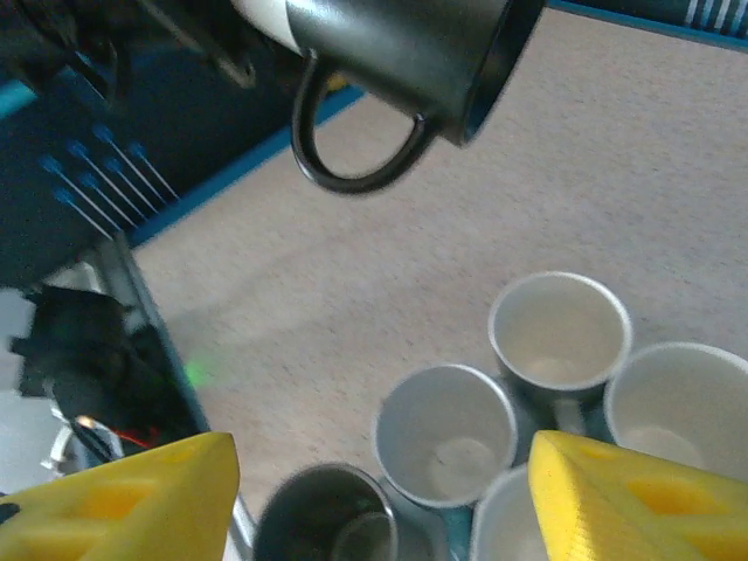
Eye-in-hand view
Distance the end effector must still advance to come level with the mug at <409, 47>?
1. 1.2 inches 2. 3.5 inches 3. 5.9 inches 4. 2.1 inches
2. 3.5 inches
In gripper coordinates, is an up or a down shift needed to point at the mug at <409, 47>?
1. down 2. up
2. up
